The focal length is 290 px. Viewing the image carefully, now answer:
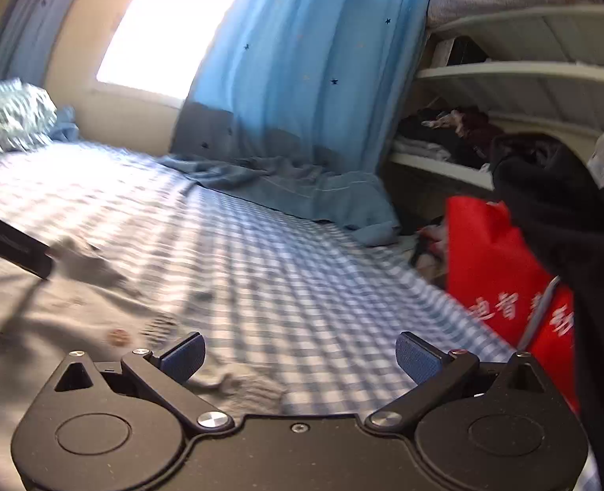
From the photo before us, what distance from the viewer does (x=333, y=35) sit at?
113.0 centimetres

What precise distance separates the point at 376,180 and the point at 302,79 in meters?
0.582

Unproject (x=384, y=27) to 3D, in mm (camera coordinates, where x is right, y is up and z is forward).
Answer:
(407, 1090, 1130)

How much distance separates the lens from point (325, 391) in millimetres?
229

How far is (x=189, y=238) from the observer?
0.444 m

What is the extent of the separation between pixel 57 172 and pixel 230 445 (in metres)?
0.738

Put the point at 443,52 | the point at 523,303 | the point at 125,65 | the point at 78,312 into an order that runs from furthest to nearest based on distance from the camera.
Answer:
the point at 443,52
the point at 125,65
the point at 523,303
the point at 78,312

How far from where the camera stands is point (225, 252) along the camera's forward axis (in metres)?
0.450

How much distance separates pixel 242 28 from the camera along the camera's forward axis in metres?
1.066

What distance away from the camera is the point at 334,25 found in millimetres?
1107

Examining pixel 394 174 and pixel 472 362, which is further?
pixel 394 174

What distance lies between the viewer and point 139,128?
42.78 inches

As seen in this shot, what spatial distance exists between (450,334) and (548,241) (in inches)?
9.38

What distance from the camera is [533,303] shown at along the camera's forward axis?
37.2 centimetres

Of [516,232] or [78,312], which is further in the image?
[516,232]

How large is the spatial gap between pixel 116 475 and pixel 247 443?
0.027 metres

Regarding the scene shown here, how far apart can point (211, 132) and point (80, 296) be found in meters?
1.192

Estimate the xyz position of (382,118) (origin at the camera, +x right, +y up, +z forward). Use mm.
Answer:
(361, 582, 1221)

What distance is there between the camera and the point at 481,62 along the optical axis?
3.339ft

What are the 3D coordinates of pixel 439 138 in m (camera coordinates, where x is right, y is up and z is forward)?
(0.559, 0.444, 1.057)

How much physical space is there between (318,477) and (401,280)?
0.649m

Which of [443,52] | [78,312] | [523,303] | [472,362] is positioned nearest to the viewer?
[472,362]

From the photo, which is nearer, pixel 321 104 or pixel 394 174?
pixel 321 104
